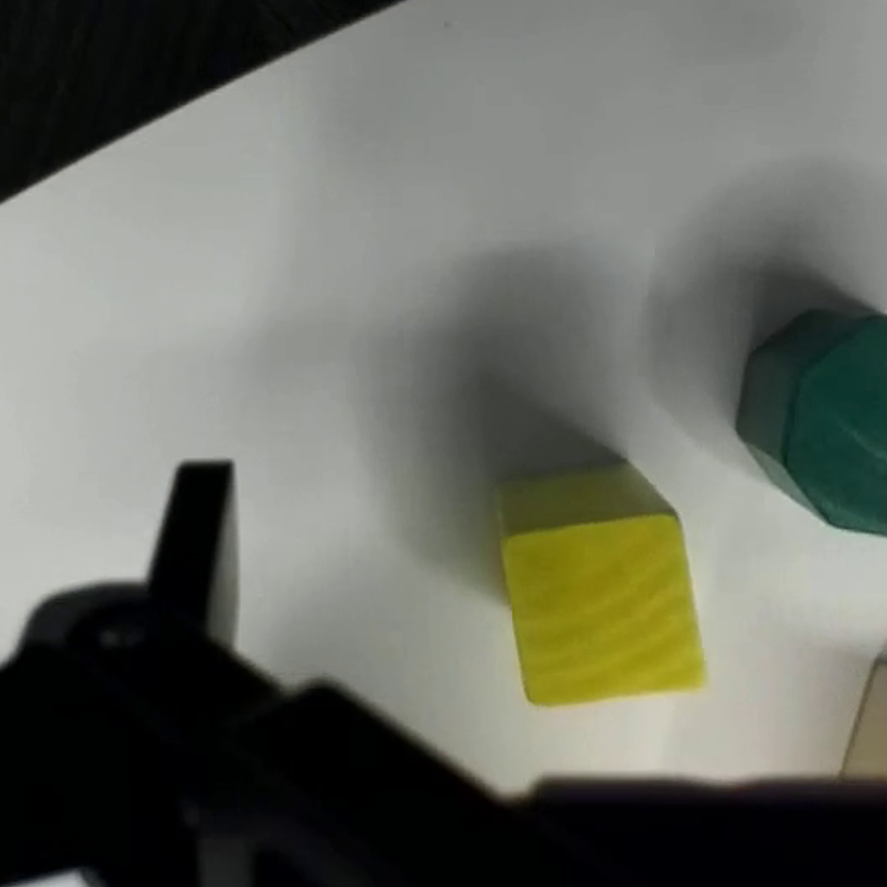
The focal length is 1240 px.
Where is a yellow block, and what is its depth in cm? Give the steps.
Location: (597, 572)
Edge pixels: (510, 600), (687, 572)
Span in the image = √((687 - 510)² + (600 - 572)²) = 179 px
True span ≈ 3.0 cm
Distance = focal length × true span / span in the image = 1240 × 3.0 / 179 = 20.8 cm
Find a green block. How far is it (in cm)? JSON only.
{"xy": [875, 399], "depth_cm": 21.1}
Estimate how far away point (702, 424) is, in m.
0.26
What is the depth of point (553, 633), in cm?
21.3
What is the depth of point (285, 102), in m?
0.26
